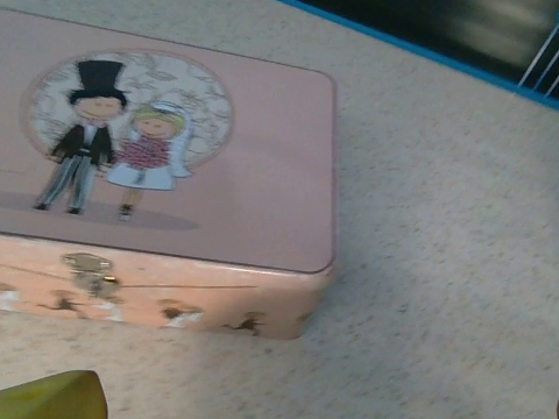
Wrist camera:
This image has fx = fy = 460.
**Question:** left or right to line up w/ the pink tin box seen at <142, 179>?
**Answer:** left

**Question:** Along the tool's pointing axis, how far past the tip is the pink tin box seen at <142, 179> (mm)? A rough figure will do. Just the number.
**Answer:** 158

